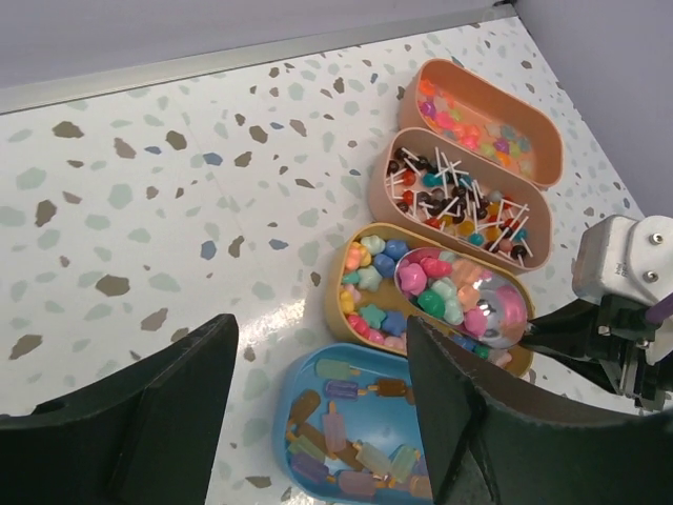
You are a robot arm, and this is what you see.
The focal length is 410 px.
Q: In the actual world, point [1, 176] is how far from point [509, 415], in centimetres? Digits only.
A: 35.7
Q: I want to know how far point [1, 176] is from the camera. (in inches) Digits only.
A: 11.3
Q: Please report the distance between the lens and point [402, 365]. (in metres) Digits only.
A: 0.323
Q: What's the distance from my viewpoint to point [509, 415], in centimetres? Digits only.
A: 6.3
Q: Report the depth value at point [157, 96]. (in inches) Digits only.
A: 13.6
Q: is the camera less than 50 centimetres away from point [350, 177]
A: Yep
